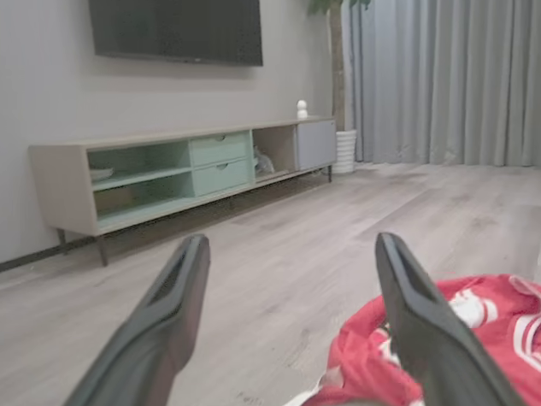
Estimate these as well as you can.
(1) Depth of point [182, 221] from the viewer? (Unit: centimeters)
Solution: That's 244.7 centimeters.
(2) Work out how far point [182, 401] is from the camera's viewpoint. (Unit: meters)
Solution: 0.907 meters.
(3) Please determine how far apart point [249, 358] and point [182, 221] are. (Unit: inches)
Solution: Looks like 59.0 inches.
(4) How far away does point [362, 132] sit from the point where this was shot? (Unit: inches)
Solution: The depth is 166.8 inches.
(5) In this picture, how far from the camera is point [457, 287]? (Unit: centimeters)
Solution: About 45.3 centimeters.
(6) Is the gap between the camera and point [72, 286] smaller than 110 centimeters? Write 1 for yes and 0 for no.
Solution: 0
